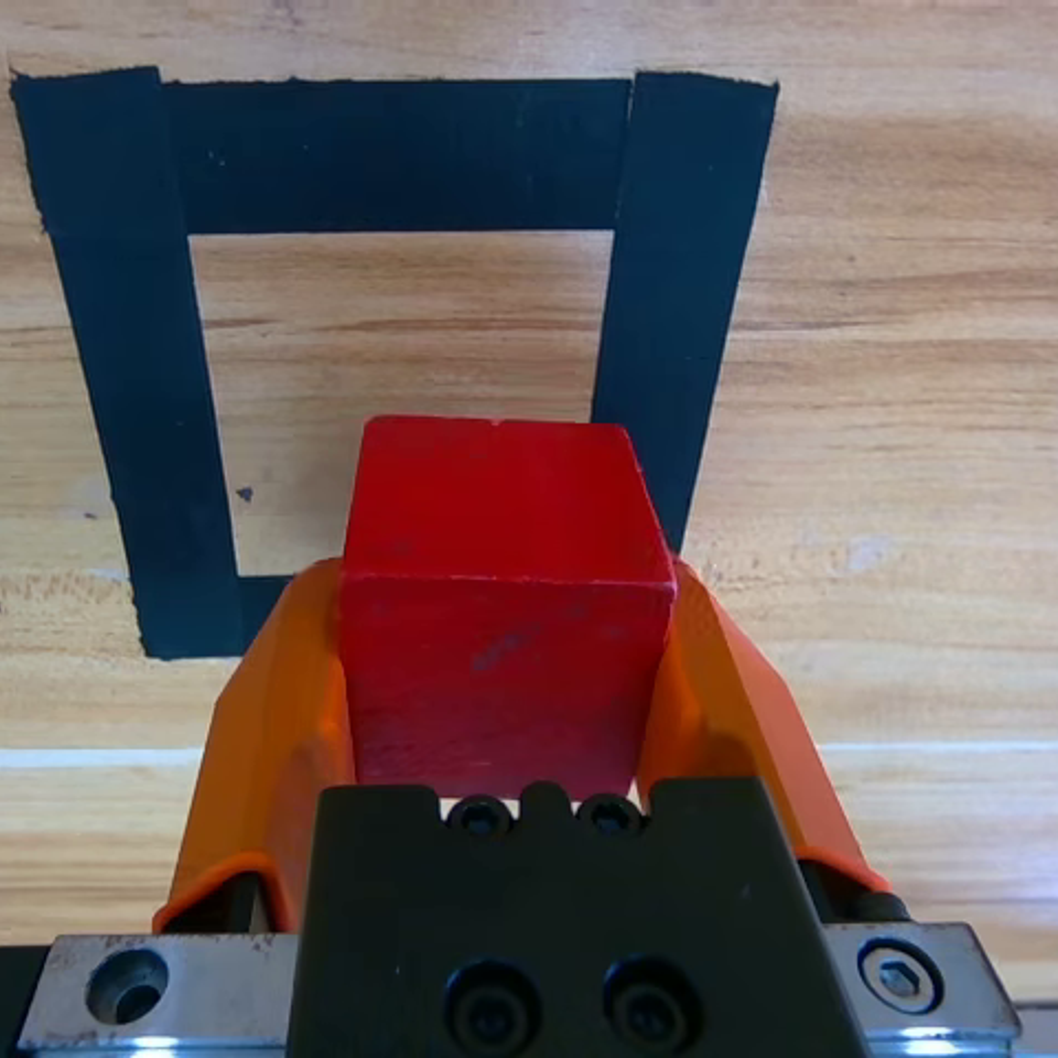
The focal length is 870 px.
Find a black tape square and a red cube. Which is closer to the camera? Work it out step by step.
Black tape square: at (137, 395), depth ≈ 14.0 cm
Red cube: at (490, 607), depth ≈ 10.4 cm
Compare the depths: 10.4 < 14.0
Closer: red cube
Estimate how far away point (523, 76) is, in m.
0.115
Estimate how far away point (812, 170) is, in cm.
12.2
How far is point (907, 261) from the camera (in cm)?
13.0
